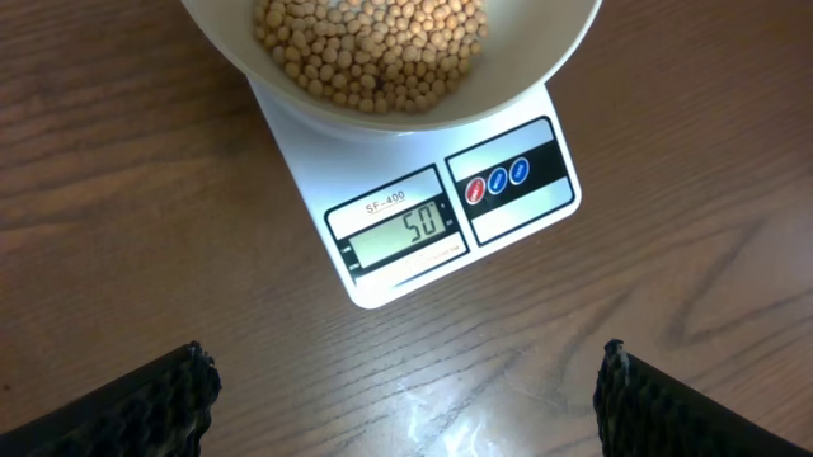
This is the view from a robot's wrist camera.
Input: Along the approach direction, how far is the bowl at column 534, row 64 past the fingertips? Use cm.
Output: 10.9 centimetres
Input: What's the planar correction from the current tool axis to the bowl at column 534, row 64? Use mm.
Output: right: 51 millimetres, up: 59 millimetres
